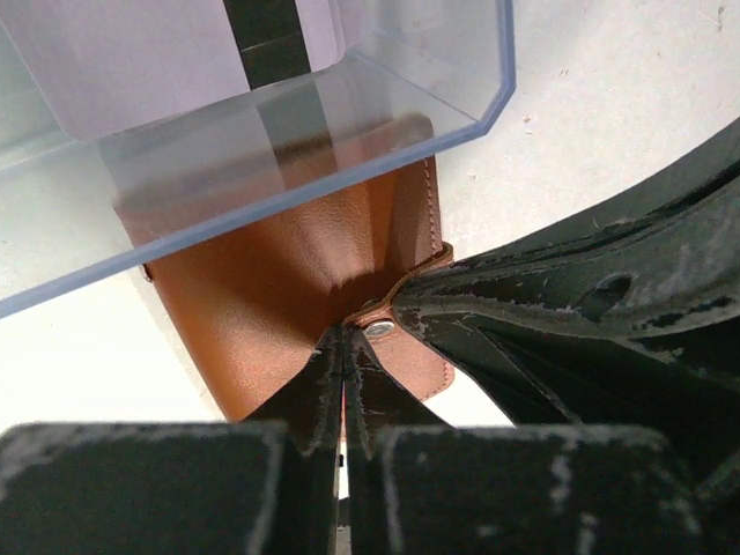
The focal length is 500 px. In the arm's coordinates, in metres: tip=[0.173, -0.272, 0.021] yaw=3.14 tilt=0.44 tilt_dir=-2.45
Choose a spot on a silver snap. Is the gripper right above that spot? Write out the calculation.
Silver snap: at (379, 330)
Where the gripper would land: (328, 310)
Gap right in the picture: about 0.013 m
Gap up in the picture: about -0.001 m
Picture right, in the arm's axes = (cos(yaw), sin(yaw)) = (cos(3.14), sin(3.14)) = (-1.000, 0.002)
Picture up, in the arm's axes = (-sin(yaw), cos(yaw)) = (-0.002, -1.000)
Move = gap right * picture right + gap up * picture up = 0.013 * (-1.000, 0.002) + (-0.001) * (-0.002, -1.000) = (-0.013, 0.001) m
Goal = tip + move = (0.173, -0.272) + (-0.013, 0.001) = (0.160, -0.271) m
Length of the move = sqrt((-0.013)^2 + 0.001^2) = 0.013 m
Lined up (within 0.02 m)? 0.013 < 0.02, so yes
